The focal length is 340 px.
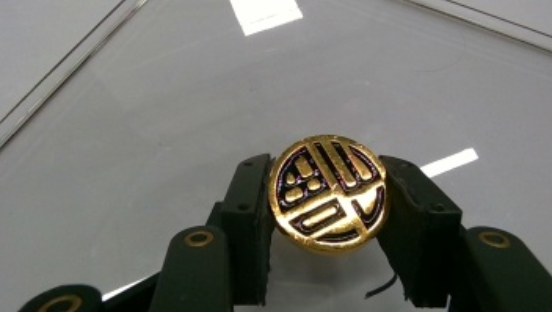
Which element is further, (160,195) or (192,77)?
(192,77)

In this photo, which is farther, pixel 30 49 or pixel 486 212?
pixel 30 49

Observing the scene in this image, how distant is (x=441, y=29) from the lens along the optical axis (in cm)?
16.3

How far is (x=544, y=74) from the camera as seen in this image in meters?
0.149

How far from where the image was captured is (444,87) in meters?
0.148

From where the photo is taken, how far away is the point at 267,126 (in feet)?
0.466

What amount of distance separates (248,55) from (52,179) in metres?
0.095

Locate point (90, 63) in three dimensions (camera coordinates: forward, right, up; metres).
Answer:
(0.159, -0.084, 0.042)

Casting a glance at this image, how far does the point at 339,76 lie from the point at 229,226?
101 millimetres

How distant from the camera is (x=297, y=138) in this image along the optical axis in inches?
5.45

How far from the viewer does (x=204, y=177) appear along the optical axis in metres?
0.133

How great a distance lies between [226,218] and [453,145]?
10.5 cm

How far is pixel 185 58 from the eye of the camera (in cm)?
15.9

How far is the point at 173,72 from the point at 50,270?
0.296 feet

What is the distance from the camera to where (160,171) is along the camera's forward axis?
13.5 centimetres

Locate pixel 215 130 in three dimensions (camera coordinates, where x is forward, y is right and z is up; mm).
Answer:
(142, -25, 10)

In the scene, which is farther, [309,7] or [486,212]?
[309,7]

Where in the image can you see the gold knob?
(328, 193)
